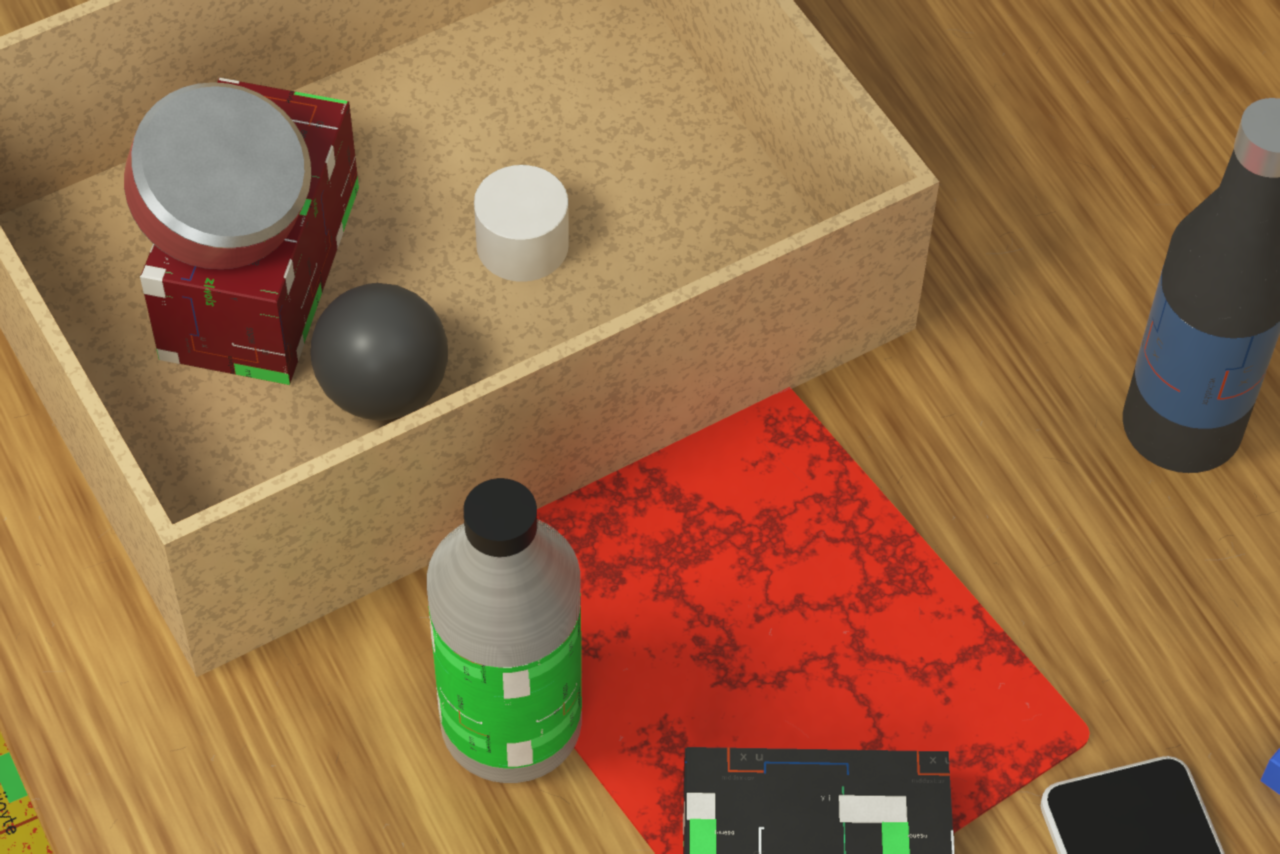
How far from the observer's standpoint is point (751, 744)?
130.4cm

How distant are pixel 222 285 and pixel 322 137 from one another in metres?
0.100

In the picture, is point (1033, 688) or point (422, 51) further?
point (422, 51)

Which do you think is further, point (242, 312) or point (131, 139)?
point (131, 139)

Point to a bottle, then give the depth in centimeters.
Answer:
(1213,312), 128.3 centimeters

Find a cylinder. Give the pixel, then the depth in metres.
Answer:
(521, 223), 1.420 metres

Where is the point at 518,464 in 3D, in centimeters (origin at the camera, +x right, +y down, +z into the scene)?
(-5.7, 1.8, 133.0)

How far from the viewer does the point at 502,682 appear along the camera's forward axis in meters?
1.210

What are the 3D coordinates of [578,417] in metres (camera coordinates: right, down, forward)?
(-0.029, -0.004, 1.326)

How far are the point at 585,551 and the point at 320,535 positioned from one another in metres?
0.140

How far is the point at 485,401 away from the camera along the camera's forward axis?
4.171ft

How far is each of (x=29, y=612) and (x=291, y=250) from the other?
212mm

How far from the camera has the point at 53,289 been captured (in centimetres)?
143.9

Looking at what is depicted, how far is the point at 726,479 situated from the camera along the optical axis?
4.535ft

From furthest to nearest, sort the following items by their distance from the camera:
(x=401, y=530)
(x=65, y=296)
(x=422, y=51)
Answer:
(x=422, y=51)
(x=65, y=296)
(x=401, y=530)

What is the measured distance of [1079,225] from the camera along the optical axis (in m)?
1.474

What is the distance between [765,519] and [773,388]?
73 mm

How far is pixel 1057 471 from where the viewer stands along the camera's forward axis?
1391 mm

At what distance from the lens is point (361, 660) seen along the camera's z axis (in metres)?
1.328
